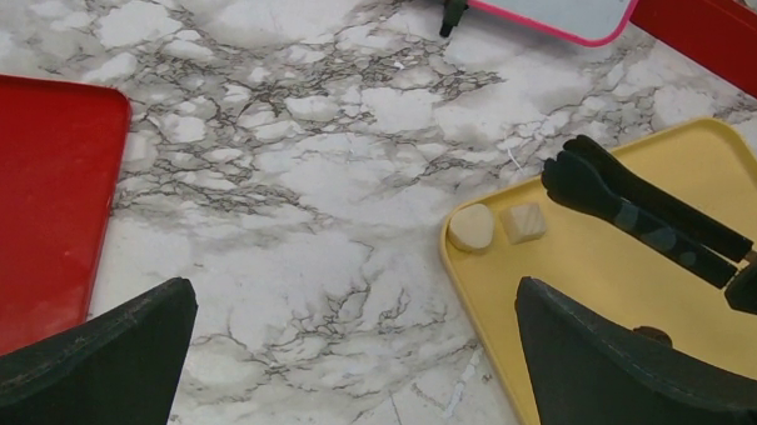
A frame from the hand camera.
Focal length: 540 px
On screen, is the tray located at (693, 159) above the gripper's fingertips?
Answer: yes
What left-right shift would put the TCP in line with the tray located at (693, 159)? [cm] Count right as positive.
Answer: 27.9
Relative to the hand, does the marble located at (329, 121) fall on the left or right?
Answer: left
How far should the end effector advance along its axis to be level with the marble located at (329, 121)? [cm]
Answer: 23.8
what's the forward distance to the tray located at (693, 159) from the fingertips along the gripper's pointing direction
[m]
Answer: 0.255
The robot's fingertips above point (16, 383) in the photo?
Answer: yes
